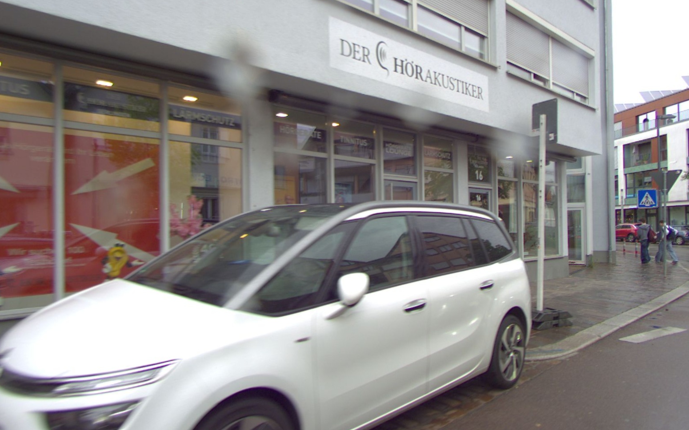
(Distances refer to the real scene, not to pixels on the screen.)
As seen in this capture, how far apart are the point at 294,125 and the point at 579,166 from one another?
1289 cm

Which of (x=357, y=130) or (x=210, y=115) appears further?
(x=357, y=130)

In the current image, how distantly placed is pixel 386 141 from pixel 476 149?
13.6ft

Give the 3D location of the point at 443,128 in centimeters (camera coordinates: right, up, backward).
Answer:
(192, 163, -866)

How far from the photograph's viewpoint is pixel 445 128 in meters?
8.74

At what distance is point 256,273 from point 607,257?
18.6m

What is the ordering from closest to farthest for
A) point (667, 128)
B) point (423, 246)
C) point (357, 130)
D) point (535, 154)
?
point (423, 246) < point (357, 130) < point (535, 154) < point (667, 128)

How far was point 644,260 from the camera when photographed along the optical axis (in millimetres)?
18358

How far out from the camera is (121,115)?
17.6 ft

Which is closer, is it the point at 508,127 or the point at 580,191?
the point at 508,127

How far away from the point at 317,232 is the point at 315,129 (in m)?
4.87

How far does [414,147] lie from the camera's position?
881 centimetres

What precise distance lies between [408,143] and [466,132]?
1404 mm

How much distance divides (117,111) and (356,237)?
4.01 meters

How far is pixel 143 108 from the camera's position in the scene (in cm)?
549

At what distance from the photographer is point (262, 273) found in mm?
4057

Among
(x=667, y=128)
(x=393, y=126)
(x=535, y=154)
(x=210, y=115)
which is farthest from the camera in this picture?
(x=667, y=128)

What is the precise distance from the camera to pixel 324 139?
24.4 ft

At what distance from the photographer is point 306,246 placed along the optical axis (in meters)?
2.53

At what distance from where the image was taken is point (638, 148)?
4303cm

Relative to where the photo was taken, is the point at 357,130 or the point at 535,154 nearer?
the point at 357,130

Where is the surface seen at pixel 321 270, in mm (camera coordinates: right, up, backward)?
(-210, -488, -4027)

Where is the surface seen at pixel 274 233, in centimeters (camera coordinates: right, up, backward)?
(-50, -13, -315)
